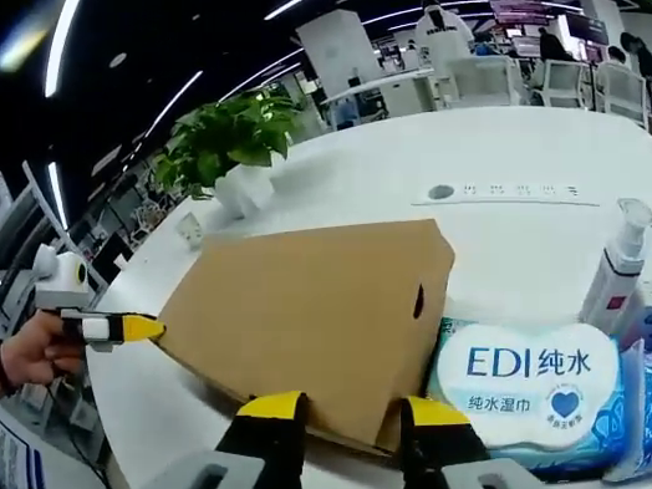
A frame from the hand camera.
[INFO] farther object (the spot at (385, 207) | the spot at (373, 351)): spot at (385, 207)
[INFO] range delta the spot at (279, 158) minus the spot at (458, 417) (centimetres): 98.4
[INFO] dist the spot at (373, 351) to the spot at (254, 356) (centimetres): 7.7
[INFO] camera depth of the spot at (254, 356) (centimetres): 14.8
